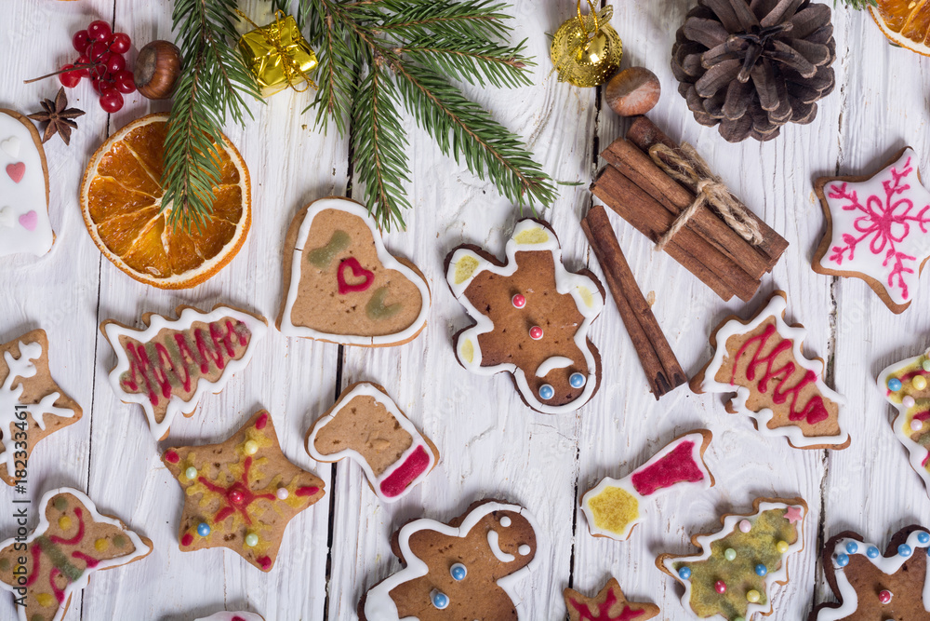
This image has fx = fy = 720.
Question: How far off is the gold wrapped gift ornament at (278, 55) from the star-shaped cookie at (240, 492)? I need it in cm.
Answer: Roughly 17 centimetres.

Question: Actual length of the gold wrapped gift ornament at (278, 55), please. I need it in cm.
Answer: Roughly 4 centimetres.

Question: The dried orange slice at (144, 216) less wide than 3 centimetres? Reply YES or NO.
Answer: NO.

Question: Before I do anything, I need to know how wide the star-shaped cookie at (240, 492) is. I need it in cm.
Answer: Roughly 6 centimetres.

